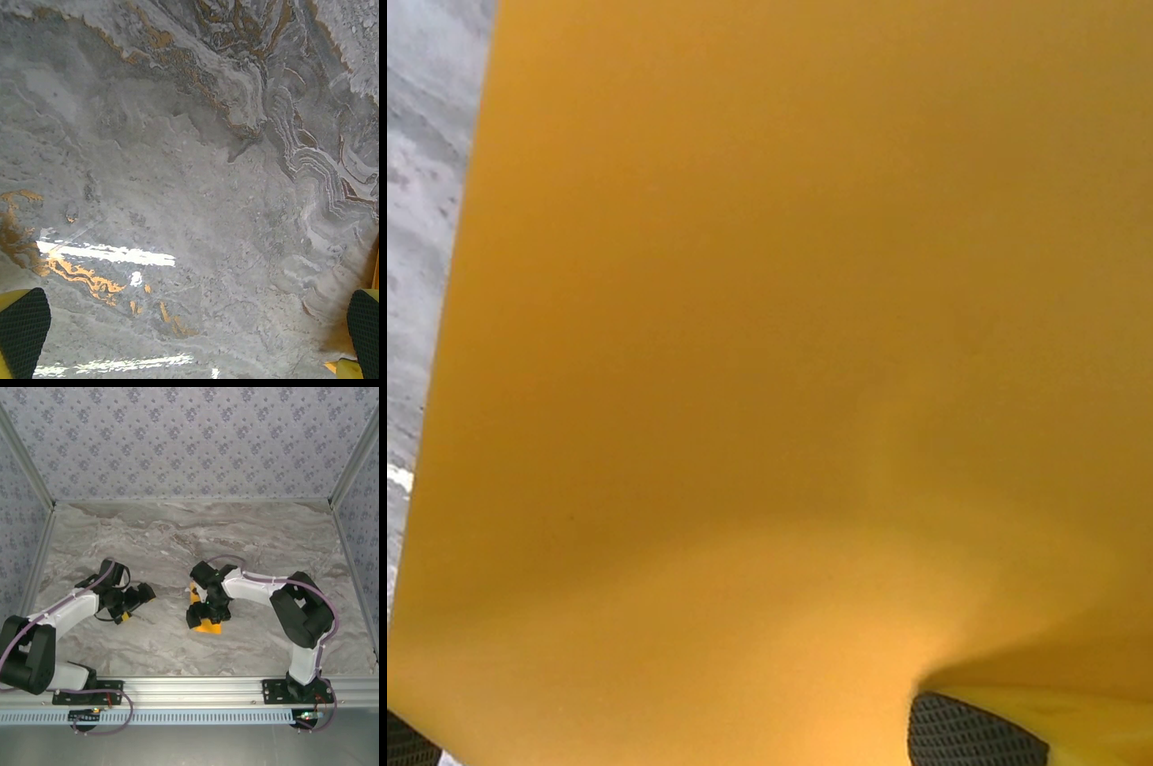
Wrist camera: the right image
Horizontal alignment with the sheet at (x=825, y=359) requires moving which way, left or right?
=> I'm going with right.
